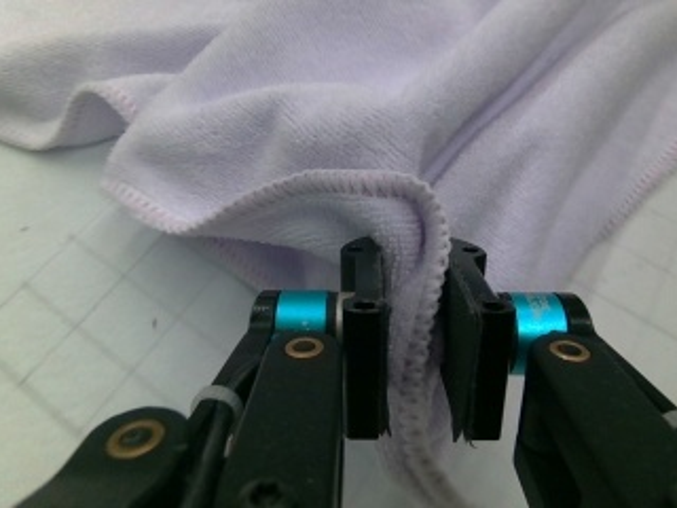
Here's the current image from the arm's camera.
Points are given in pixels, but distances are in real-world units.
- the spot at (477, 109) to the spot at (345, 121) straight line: 53 mm
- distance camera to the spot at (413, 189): 94 mm
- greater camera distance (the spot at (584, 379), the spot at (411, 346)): the spot at (411, 346)
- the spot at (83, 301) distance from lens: 146 mm
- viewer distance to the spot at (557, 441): 61 mm
